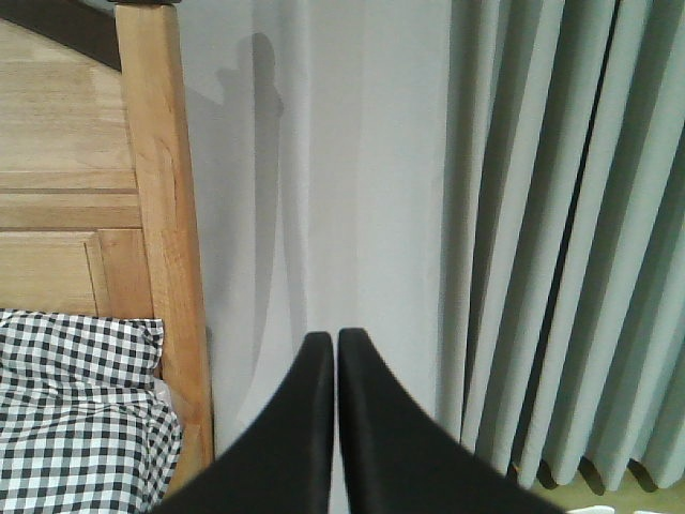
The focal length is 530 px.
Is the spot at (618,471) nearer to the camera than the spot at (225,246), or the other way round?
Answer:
the spot at (225,246)
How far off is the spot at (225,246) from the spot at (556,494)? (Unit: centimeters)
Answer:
97.4 cm
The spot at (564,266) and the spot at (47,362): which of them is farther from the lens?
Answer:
the spot at (564,266)
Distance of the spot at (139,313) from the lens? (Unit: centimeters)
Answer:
80.4 cm
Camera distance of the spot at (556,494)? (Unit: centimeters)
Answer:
124.1 cm
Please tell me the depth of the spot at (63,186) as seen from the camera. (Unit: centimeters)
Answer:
73.1 cm
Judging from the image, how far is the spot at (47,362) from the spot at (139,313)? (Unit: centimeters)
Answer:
13.5 cm
